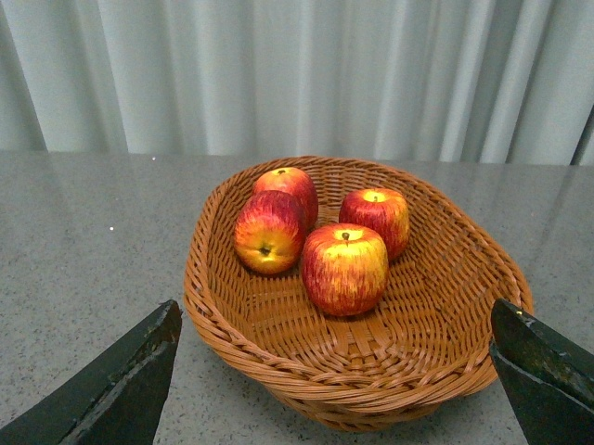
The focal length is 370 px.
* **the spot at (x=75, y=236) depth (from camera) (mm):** 417
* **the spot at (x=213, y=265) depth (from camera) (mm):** 285
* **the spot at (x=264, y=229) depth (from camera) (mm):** 310
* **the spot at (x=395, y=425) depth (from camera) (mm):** 229
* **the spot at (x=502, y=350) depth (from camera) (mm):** 92
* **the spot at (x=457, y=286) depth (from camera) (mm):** 301
